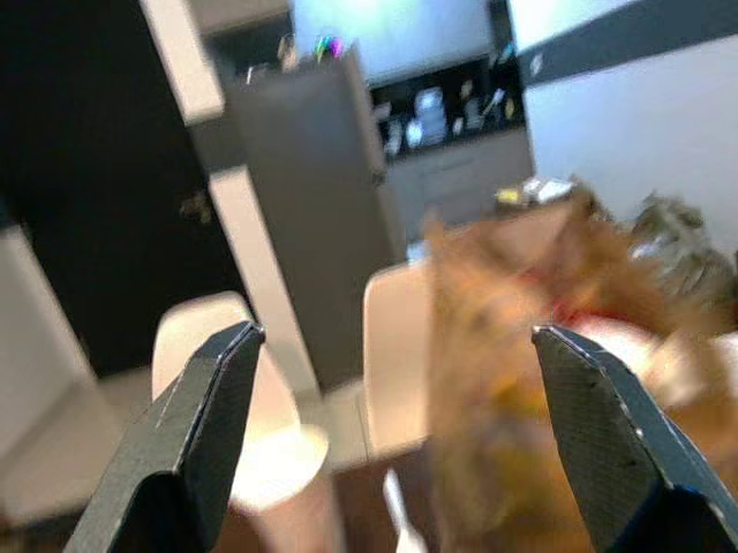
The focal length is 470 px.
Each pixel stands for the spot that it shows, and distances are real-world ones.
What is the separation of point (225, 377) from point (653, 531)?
7.2 centimetres

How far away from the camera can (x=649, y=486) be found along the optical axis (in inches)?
2.64

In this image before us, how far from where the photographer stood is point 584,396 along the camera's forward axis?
0.09 m

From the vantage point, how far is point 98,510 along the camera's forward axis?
0.06 metres

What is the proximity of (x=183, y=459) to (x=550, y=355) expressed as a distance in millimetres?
77

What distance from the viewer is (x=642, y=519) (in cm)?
6.9

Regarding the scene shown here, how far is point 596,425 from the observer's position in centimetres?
8.2

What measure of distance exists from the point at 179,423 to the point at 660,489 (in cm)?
7.1

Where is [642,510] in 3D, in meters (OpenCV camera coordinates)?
(0.040, 0.035, 0.068)

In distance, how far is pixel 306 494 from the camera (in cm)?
40.0

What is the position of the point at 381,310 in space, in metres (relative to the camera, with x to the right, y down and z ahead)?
(0.023, 0.082, 1.052)

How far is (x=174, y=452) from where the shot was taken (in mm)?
68

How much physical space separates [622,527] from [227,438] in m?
0.07

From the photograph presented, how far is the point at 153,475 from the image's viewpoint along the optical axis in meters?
0.07

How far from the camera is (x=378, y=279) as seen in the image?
1.05 m

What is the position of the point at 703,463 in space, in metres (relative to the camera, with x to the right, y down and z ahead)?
(0.048, 0.028, 0.067)

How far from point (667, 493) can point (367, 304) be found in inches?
38.66
